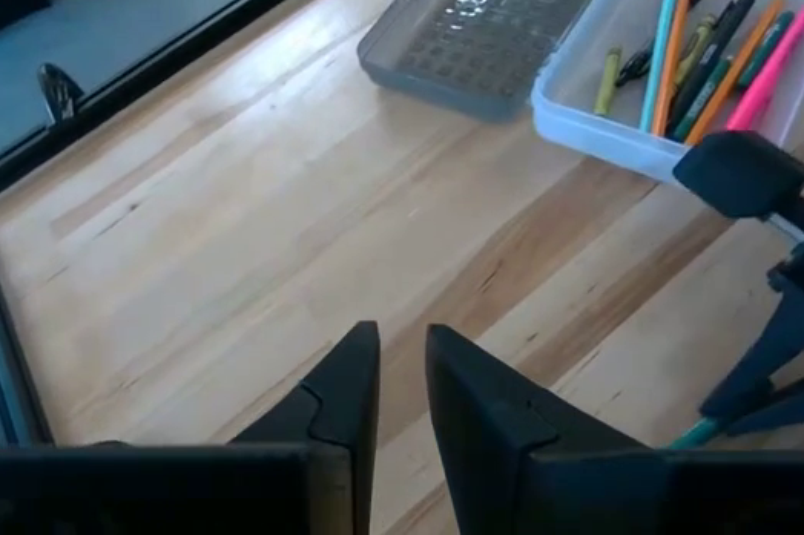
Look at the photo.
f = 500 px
(1) Is the gripper going to be short of the green pencil at (708, 89) even after moving 4 inches in the direction it points? (yes/no)
Solution: Yes.
(2) do i go right to grab the light blue pencil at (668, 13)? (yes/no)
Solution: Yes.
(3) left or right to line up w/ the green pencil at (708, 89)?
Solution: Right.
(4) To get the tool pointing straight at the orange pencil at (671, 62), which way do I go and by how much? [inches]
Solution: 7.4 inches to the right; 2.7 inches up.
(5) Along the gripper's axis, how far is the light blue pencil at (668, 13) ahead of the jaws? [inches]
Solution: 10.8 inches.
